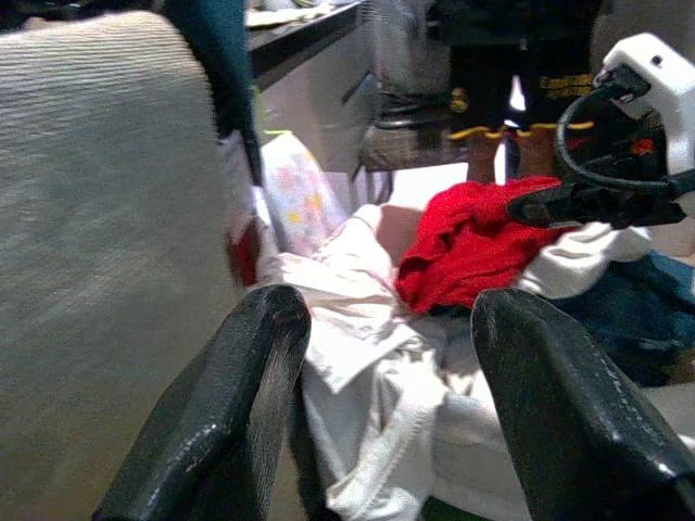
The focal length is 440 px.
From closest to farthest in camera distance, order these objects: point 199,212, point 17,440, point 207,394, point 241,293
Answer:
point 207,394, point 17,440, point 199,212, point 241,293

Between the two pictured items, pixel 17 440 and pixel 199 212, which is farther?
pixel 199 212

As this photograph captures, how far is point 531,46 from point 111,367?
109.7 cm

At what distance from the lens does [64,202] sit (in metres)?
0.124

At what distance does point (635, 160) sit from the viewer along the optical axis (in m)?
0.260

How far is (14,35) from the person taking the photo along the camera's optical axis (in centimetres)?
12.5

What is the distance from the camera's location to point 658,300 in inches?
14.37

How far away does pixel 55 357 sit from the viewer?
0.121 meters

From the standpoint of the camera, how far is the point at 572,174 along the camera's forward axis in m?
0.262

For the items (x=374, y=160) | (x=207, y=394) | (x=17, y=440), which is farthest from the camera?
(x=374, y=160)

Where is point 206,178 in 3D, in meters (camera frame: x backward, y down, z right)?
(-0.197, -0.038, -0.066)

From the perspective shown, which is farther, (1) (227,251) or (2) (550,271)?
(2) (550,271)

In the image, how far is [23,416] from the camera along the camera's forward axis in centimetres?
11.2

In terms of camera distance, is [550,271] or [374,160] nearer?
[550,271]

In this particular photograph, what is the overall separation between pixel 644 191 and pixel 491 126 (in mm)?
949

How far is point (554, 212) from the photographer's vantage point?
0.312 metres

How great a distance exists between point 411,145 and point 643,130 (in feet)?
3.444

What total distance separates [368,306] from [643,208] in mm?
217

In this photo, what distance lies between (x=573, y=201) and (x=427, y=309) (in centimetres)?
15.1

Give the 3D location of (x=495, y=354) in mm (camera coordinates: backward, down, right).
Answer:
(-93, 19, 30)

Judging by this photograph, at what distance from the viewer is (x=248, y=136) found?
0.934 feet

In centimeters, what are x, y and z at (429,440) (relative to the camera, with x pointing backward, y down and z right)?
(-32.9, 13.3, 5.8)

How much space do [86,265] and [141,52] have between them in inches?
3.31
